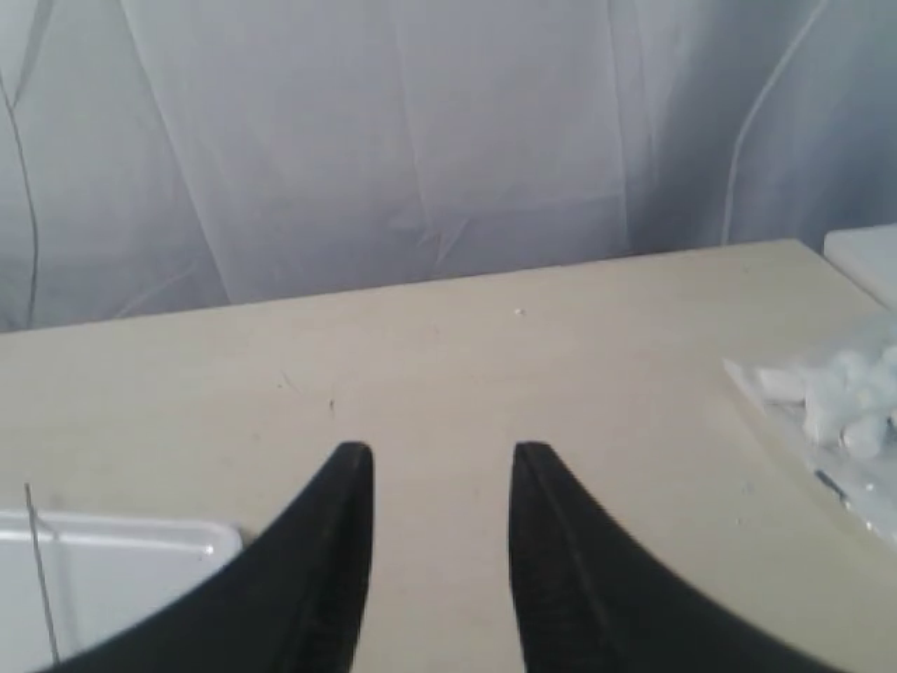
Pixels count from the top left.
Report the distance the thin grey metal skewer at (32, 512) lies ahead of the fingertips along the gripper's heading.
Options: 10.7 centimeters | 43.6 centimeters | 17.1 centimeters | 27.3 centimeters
27.3 centimeters
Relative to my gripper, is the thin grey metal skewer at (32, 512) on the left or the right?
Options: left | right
left
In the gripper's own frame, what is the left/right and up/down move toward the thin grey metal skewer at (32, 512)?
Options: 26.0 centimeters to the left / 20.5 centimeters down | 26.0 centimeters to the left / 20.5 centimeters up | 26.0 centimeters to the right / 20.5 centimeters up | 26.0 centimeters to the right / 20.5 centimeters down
26.0 centimeters to the left / 20.5 centimeters down
